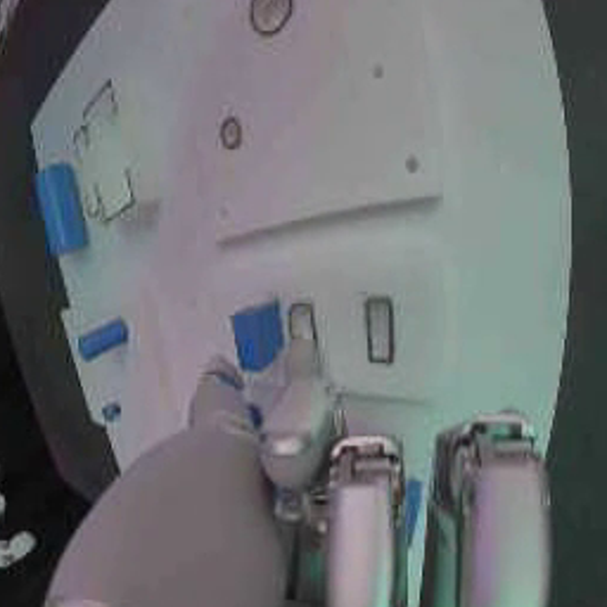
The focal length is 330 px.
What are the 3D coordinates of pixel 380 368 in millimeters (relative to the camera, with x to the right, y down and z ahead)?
(34, 22, 141)

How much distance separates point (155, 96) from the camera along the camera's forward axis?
16.7cm

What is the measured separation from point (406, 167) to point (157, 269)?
15.0cm

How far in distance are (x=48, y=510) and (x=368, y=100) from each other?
124.3cm

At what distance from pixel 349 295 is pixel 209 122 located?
0.315ft

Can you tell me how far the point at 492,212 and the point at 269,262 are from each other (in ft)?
0.33

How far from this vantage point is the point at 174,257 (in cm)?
18.5

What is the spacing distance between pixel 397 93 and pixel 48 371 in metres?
0.44

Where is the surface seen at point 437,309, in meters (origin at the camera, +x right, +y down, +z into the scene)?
(0.055, 0.000, 0.129)

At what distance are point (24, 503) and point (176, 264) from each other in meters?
1.10

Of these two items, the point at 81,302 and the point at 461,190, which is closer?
the point at 461,190

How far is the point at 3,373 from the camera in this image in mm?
654

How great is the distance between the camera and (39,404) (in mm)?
381

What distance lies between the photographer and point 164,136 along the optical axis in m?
0.17

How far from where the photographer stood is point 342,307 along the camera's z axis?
0.473 ft

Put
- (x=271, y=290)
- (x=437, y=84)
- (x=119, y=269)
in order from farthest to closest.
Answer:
(x=119, y=269) > (x=271, y=290) > (x=437, y=84)

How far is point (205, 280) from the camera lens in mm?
177

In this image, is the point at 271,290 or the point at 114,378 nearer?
the point at 271,290

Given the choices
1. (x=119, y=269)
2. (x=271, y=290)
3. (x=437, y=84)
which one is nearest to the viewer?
(x=437, y=84)

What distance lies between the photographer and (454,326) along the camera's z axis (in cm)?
12.9

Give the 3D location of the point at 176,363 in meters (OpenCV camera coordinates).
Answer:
(-0.083, 0.030, 0.199)

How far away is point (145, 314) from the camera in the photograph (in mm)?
204

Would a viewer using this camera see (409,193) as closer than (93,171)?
Yes
